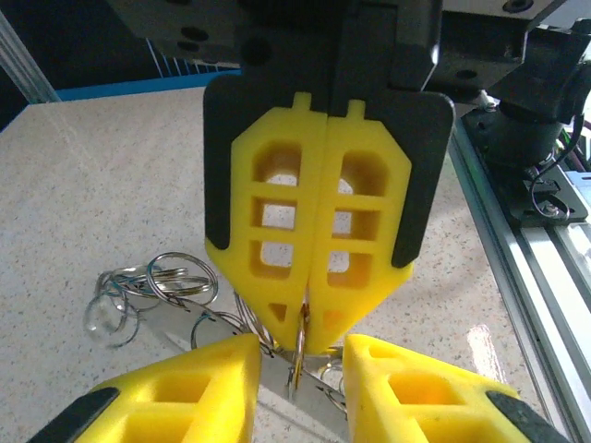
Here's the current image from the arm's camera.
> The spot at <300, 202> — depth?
79 mm
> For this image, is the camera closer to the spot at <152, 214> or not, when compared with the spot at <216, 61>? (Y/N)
N
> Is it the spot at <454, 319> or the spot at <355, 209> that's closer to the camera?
The spot at <355, 209>
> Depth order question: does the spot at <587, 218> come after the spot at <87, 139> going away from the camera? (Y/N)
N
